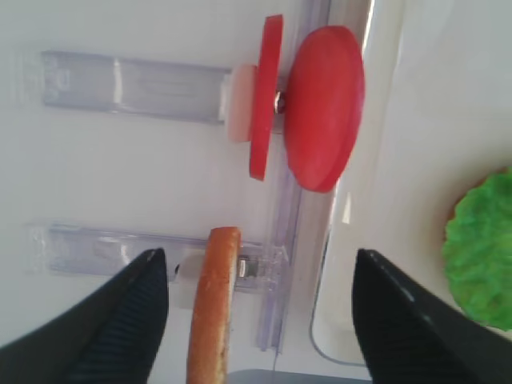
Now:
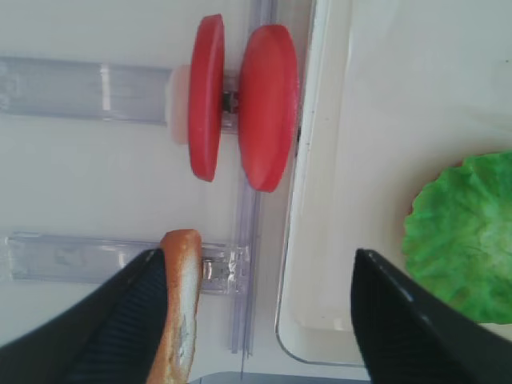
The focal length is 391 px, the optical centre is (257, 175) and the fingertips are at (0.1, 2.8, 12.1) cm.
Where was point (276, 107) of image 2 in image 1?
[341, 107]
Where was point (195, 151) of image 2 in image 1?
[257, 150]
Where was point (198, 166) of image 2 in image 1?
[257, 165]
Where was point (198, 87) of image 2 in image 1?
[269, 86]
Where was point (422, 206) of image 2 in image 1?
[465, 211]
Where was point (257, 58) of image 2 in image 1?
[315, 59]
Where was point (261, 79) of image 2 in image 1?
[322, 80]
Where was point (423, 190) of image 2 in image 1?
[467, 196]
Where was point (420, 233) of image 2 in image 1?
[461, 238]
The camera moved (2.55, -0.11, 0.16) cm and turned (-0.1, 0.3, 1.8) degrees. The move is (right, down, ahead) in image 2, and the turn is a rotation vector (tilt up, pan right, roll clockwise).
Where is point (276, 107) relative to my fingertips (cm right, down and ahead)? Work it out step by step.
In image 1: (341, 107)
Lens distortion: small
Corrected for the turn = (341, 107) rotated by (0.1, -0.3, -1.8) degrees = (337, 104)
Disparity in x = 337 − 276 = 61 px
Pixels from centre = 337 − 257 = 80 px
Depth = (focal length × move right − pixels from centre × move ahead) / disparity = (391 × 2.55 − 80 × 0.16) / 61 = (997.05 − 12.8) / 61 = 984.25 / 61 = 16.1 cm
Right of the camera = (x − centre x) × depth / focal length = (276 − 257) × 16.1 / 391 = 0.8 cm
Down from the camera = (y − centre y) × depth / focal length = (107 − 175) × 16.1 / 391 = -2.8 cm
From the fingertips = (right, down, depth) − fingertips = (0.8, -2.8, 16.1) − (0.1, 2.8, 12.1) = (0.7, -5.6, 4.0) cm
Is that point where the fingertips would close? no
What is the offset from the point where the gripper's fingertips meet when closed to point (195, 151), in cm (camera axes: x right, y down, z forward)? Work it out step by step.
In image 1: (257, 150)
Lens distortion: small
Corrected for the turn = (257, 150) rotated by (0.1, -0.3, -1.8) degrees = (254, 149)
Disparity in x = 254 − 195 = 59 px
Pixels from centre = 254 − 257 = -3 px
Depth = (focal length × move right − pixels from centre × move ahead) / disparity = (391 × 2.55 − (-3) × 0.16) / 59 = (997.05 − (-0.48)) / 59 = 997.53 / 59 = 16.9 cm
Right of the camera = (x − centre x) × depth / focal length = (195 − 257) × 16.9 / 391 = -2.7 cm
Down from the camera = (y − centre y) × depth / focal length = (151 − 175) × 16.9 / 391 = -1.0 cm
From the fingertips = (right, down, depth) − fingertips = (-2.7, -1.0, 16.9) − (0.1, 2.8, 12.1) = (-2.8, -3.8, 4.8) cm
Is that point where the fingertips would close? no
